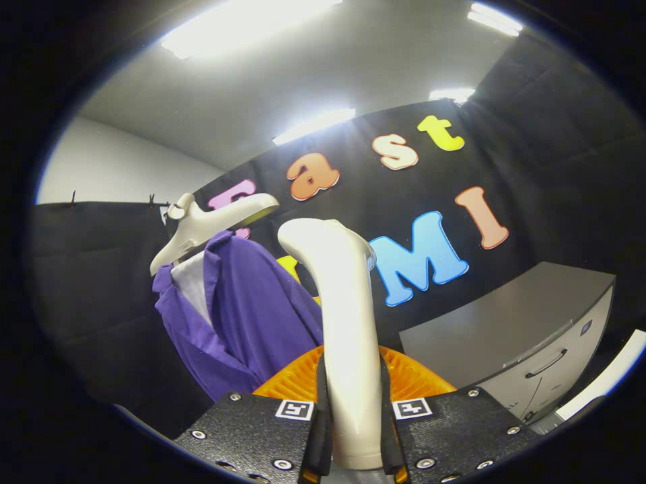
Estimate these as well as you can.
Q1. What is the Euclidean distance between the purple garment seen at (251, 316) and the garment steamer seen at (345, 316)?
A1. Approx. 251 mm.

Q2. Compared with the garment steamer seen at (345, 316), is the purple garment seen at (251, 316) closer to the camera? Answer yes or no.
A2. No.

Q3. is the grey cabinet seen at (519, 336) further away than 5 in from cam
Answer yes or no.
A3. Yes.

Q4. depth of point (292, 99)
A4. Approx. 2367 mm.

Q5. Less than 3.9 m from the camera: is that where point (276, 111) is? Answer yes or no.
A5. Yes.

